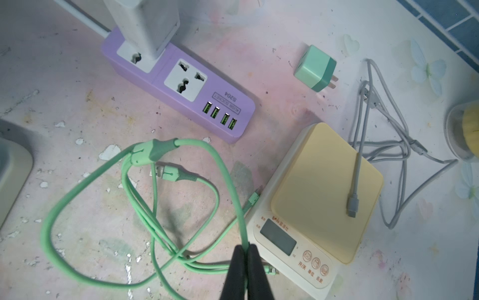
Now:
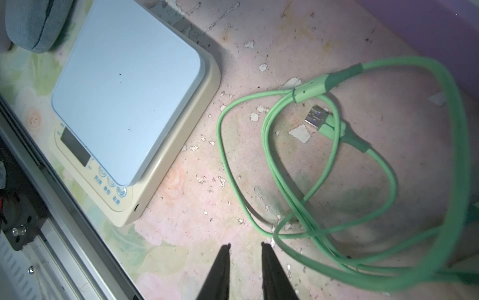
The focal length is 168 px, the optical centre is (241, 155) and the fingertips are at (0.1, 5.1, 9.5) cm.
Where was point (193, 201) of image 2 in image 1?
[28, 289]
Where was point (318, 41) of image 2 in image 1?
[123, 116]
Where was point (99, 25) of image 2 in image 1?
out of view
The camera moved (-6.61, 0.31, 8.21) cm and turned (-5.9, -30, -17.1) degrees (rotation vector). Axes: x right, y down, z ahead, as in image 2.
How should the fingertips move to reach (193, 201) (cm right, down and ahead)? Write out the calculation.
In image 1: (28, 289)
Lens distortion: small
Corrected for the turn = (28, 289) rotated by (5.9, 30, 17.1) degrees = (163, 192)
Parallax in x = 163 - 193 = -30 px
Pixels from centre = 163 - 241 = -78 px
Depth = (focal length * move right - pixels from centre * move ahead) / parallax = (168 * (-6.61) - (-78) * 8.21) / (-30) = (-1110.48 - (-640.38)) / (-30) = -470.1 / (-30) = 15.7 cm
Right of the camera: about -4.5 cm
Down from the camera: about 4.0 cm
From the fingertips = (right, down, depth) - fingertips = (-4.5, 4.0, 15.7) - (0.1, 5.1, 9.5) = (-4.6, -1.1, 6.2) cm
Would closing now pinch that exact spot? no
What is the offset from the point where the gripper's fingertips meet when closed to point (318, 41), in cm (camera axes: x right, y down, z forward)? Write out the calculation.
In image 1: (123, 116)
Lens distortion: small
Corrected for the turn = (123, 116) rotated by (5.9, 30, 17.1) degrees = (239, 89)
Parallax in x = 239 - 318 = -79 px
Pixels from centre = 239 - 241 = -2 px
Depth = (focal length * move right - pixels from centre * move ahead) / parallax = (168 * (-6.61) - (-2) * 8.21) / (-79) = (-1110.48 - (-16.42)) / (-79) = -1094.06 / (-79) = 13.8 cm
Right of the camera: about 6.3 cm
Down from the camera: about -8.7 cm
From the fingertips = (right, down, depth) - fingertips = (6.3, -8.7, 13.8) - (0.1, 5.1, 9.5) = (6.2, -13.8, 4.3) cm
Would closing now pinch that exact spot? no
